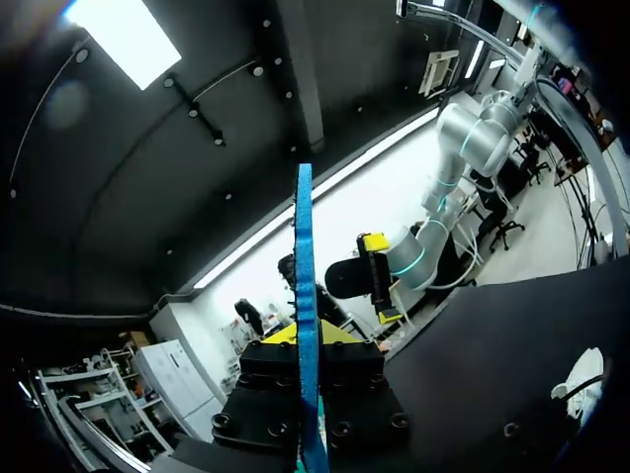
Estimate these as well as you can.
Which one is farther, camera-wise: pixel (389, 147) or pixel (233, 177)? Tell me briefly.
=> For pixel (389, 147) versus pixel (233, 177), the deeper object is pixel (389, 147).
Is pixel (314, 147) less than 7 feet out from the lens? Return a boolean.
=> false
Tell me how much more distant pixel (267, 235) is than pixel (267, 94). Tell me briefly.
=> Compared with pixel (267, 94), pixel (267, 235) is farther from the lens by 5.0 feet.
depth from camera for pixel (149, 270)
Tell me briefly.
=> Seen from the camera, pixel (149, 270) lies at a depth of 9.7 feet.
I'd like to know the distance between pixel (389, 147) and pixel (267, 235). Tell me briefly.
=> Measured point to point, pixel (389, 147) and pixel (267, 235) are 9.5 feet apart.
